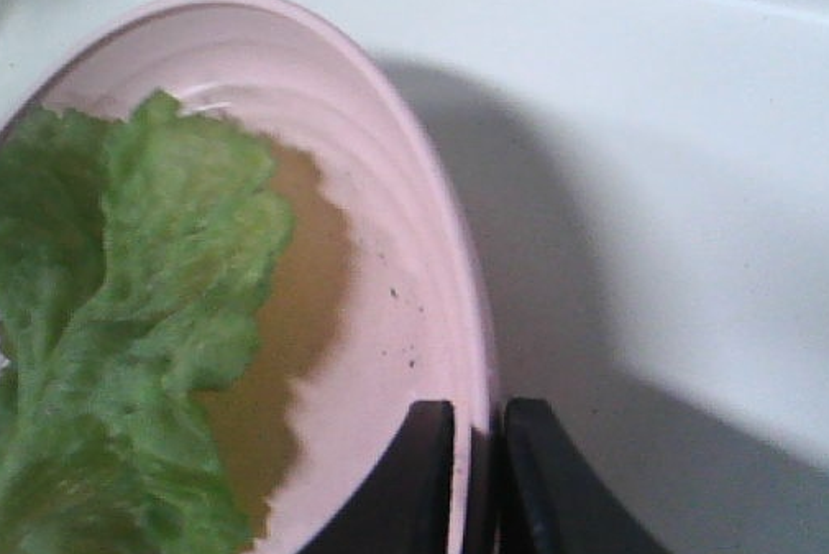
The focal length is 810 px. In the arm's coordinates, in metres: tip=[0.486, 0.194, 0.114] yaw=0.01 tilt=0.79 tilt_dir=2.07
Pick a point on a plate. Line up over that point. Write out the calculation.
Plate: pixel (373, 323)
Going straight down, the gripper lands at: (481, 462)
Gap right in the image ~ -0.036 m
Gap up in the image ~ 0.030 m
Image right, in the arm's axes = (cos(yaw), sin(yaw)) = (cos(0.01), sin(0.01)) = (1.000, 0.010)
Image up, in the arm's axes = (-sin(yaw), cos(yaw)) = (-0.010, 1.000)
Move = gap right * image right + gap up * image up = -0.036 * (1.000, 0.010) + 0.030 * (-0.010, 1.000) = (-0.036, 0.030) m
Target = tip + move = (0.486, 0.194) + (-0.036, 0.030) = (0.450, 0.224) m
Distance to move = sqrt((-0.036)**2 + 0.030**2) = 0.047 m
Already lined up (within 0.02 m)? 0.047 >= 0.02, so no
